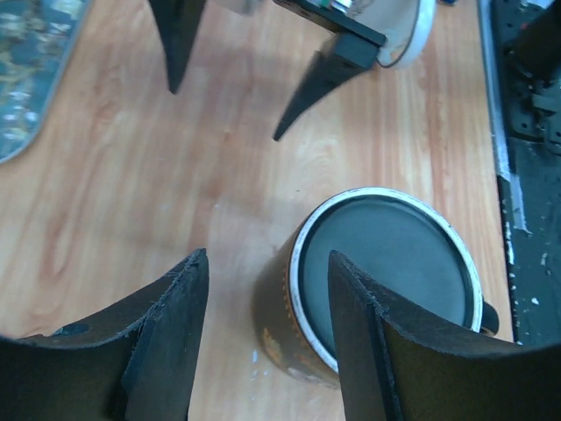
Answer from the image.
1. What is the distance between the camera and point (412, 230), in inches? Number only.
8
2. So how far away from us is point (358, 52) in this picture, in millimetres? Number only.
183
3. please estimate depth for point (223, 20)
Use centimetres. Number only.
37
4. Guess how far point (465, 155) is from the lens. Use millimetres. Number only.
371
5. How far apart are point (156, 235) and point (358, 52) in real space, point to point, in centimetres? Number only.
19
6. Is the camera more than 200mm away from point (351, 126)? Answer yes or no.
Yes
